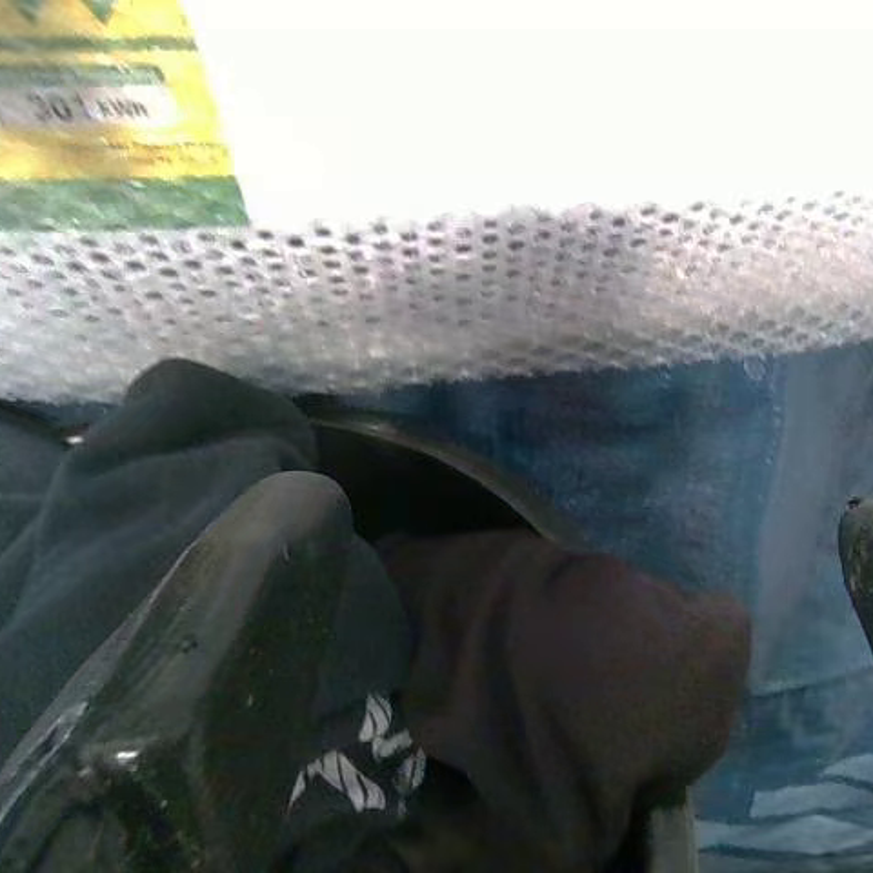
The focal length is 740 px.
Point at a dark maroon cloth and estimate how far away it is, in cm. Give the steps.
Pixel: (575, 682)
Edge pixels: (414, 661), (718, 756)
Size in pixels = sqrt((718 - 414)^2 + (756 - 661)^2) = 318 px
True size: about 7.2 cm
Depth = focal length * true size / size in pixels = 740 * 7.2 / 318 = 16.8 cm
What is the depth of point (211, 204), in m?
0.177
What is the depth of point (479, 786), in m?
0.156
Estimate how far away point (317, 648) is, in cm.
8.6
